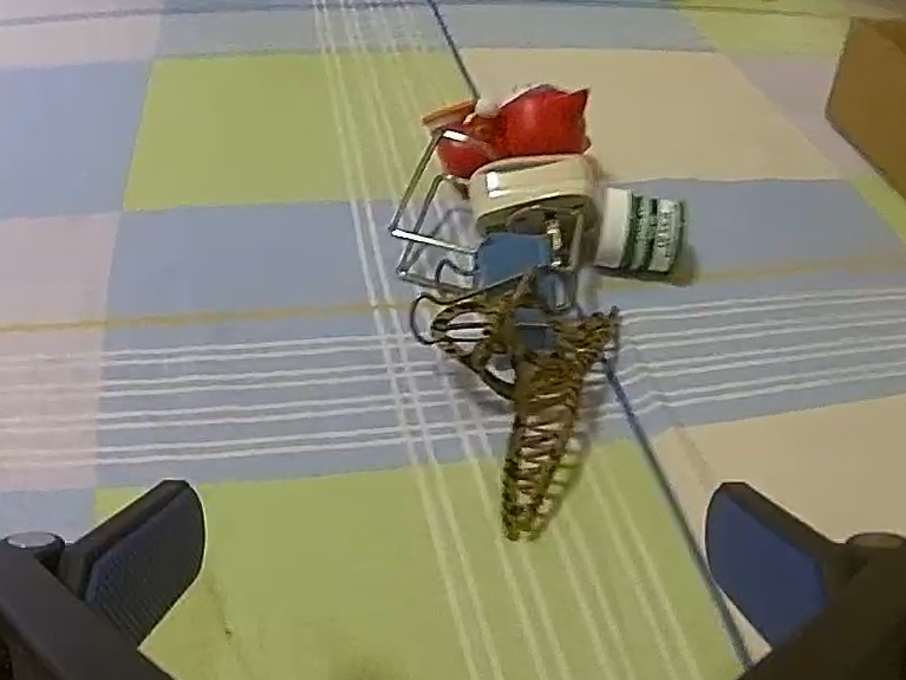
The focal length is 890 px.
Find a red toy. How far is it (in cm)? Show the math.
Position in the image: (536, 122)
Edges: (438, 146), (583, 112)
Apparent size = sqrt((583 - 438)^2 + (146 - 112)^2) = 149 px
Physical size ≈ 6.4 cm
Depth = focal length * physical size / apparent size = 890 * 6.4 / 149 = 38.2 cm
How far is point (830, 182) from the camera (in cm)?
42.2
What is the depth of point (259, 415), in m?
0.279
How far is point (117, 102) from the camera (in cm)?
42.7
